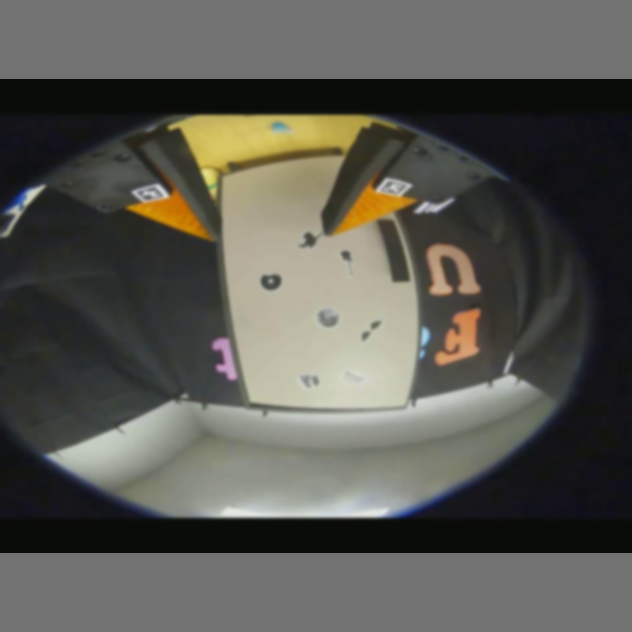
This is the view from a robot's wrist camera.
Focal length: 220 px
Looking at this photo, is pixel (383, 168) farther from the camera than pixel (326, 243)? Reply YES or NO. NO
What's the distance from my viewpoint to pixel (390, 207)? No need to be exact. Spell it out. four inches
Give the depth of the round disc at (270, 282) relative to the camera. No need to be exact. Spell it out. seventeen inches
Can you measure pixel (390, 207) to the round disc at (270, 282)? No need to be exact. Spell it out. fourteen inches
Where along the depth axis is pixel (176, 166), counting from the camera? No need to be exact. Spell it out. two inches
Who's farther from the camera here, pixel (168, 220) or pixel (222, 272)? pixel (222, 272)
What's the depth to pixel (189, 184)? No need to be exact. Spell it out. three inches
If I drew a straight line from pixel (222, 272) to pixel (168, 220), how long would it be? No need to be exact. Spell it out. fourteen inches
